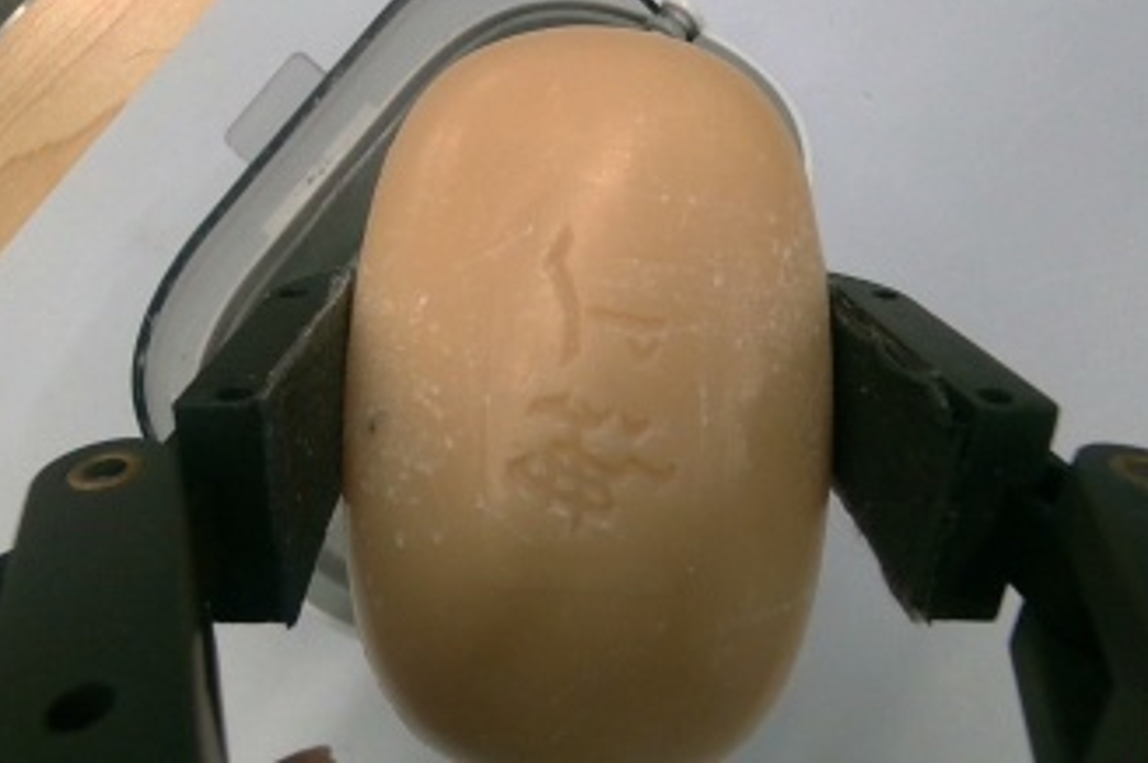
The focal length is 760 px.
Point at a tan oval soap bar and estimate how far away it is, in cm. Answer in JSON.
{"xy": [589, 355], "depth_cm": 7.5}
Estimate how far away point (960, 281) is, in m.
0.181
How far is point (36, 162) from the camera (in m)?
0.221
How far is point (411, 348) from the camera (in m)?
0.080
